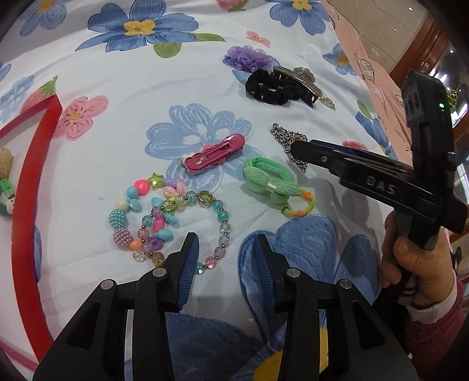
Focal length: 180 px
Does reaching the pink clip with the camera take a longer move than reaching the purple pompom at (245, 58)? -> no
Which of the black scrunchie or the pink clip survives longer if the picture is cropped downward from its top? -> the pink clip
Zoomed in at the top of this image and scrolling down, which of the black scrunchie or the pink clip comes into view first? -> the black scrunchie
